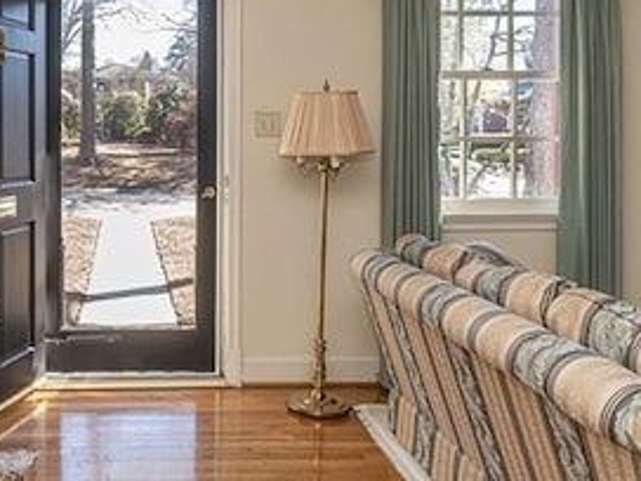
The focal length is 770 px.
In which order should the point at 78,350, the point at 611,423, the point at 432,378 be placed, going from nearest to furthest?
the point at 611,423 < the point at 432,378 < the point at 78,350

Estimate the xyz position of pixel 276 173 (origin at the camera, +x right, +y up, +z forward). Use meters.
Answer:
(-0.23, 0.34, 3.96)

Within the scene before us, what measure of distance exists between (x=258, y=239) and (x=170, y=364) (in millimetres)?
813

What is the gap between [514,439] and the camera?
90.5 inches

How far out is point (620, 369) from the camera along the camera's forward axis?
1.83m

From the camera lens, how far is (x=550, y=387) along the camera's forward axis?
6.20 ft

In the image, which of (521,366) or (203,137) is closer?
(521,366)

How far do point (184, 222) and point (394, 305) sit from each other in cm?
154

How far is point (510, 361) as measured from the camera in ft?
6.71

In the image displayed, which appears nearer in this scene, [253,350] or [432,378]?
[432,378]

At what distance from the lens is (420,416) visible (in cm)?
320

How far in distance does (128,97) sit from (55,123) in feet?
1.31

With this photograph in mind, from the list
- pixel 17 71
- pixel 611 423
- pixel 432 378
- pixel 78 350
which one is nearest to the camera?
pixel 611 423

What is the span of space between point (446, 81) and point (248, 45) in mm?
1052

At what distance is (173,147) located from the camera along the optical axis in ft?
12.9

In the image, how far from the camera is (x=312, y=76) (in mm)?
3940

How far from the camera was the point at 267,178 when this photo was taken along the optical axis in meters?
3.95

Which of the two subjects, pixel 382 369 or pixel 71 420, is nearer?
pixel 71 420

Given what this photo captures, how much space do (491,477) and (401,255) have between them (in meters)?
0.90

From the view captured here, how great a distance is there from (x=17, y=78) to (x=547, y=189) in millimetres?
2765

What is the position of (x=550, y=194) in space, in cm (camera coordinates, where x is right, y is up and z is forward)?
(115, 26, 435)

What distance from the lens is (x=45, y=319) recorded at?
12.6 feet

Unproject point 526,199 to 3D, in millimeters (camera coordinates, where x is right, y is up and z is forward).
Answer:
(1028, 232, 4331)
